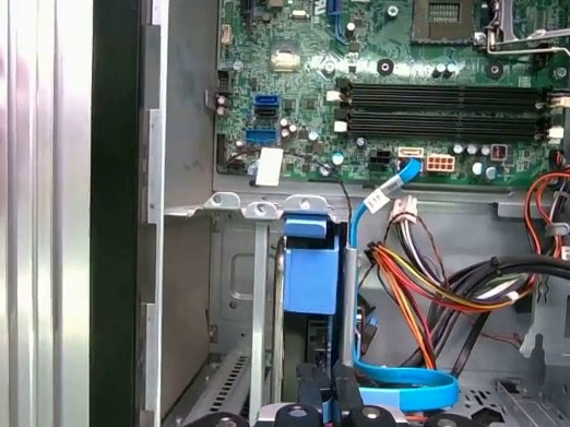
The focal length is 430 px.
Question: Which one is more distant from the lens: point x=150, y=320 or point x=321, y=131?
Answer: point x=321, y=131

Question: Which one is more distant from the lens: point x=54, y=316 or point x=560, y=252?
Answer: point x=54, y=316

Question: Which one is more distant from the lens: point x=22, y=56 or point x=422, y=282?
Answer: point x=22, y=56

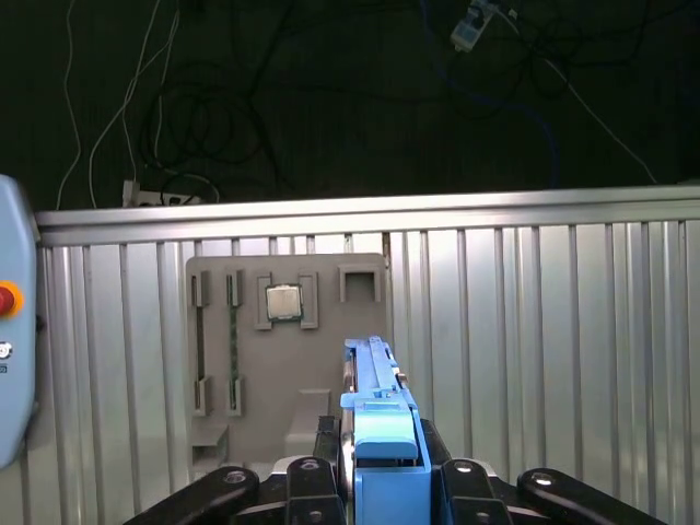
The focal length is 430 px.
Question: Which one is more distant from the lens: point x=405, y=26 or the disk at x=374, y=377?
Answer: point x=405, y=26

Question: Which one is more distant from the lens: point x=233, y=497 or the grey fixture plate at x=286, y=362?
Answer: the grey fixture plate at x=286, y=362

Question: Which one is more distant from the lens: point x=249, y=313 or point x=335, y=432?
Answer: point x=249, y=313

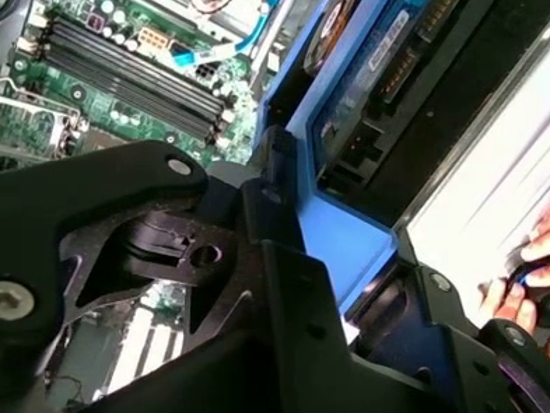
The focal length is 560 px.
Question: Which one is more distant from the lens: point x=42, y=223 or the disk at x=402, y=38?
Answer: the disk at x=402, y=38

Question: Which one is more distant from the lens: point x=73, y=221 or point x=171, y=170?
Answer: point x=171, y=170

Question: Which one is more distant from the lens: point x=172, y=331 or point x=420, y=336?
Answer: point x=172, y=331

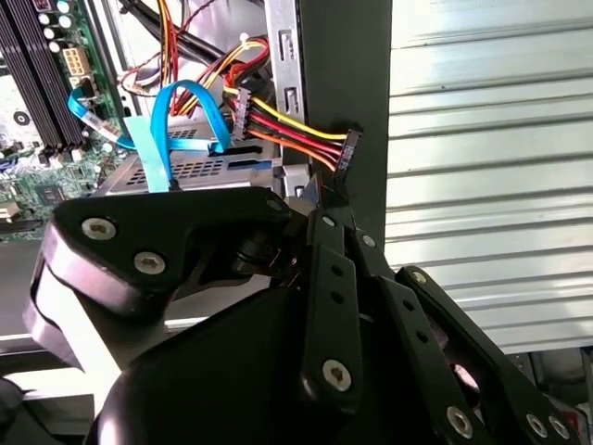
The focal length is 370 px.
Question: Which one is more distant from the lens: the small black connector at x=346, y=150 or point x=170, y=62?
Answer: point x=170, y=62

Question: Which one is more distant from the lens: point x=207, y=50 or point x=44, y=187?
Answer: point x=44, y=187

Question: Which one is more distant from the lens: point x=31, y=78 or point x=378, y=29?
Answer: point x=31, y=78

